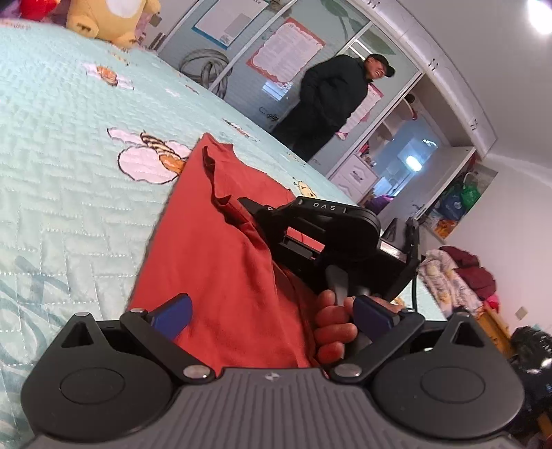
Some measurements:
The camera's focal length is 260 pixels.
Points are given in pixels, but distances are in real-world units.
d(the spot at pixel column 303, row 14, the spot at pixel column 426, row 220) - 2.48 meters.
depth of the spot at pixel column 468, row 223 - 2.02 meters.
spatial distance the spot at pixel column 325, row 31 to the spot at pixel column 457, row 178 - 2.06 meters.
lens-to-spot at pixel column 426, row 220 distance - 2.54 meters.
